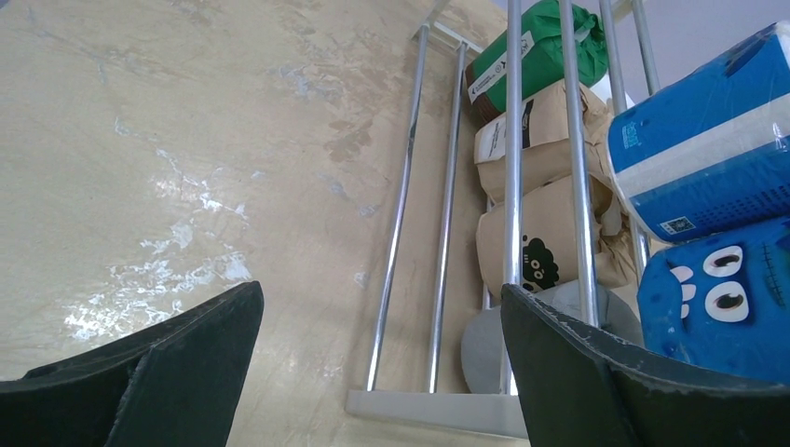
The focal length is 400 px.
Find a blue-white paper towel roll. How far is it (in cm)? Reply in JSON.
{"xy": [701, 142], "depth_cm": 22.8}
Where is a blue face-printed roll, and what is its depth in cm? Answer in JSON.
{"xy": [715, 288], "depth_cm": 21.0}
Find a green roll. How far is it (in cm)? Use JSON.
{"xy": [541, 65], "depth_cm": 40.5}
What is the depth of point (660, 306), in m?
0.23
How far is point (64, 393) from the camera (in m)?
0.06
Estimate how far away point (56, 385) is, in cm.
6.1
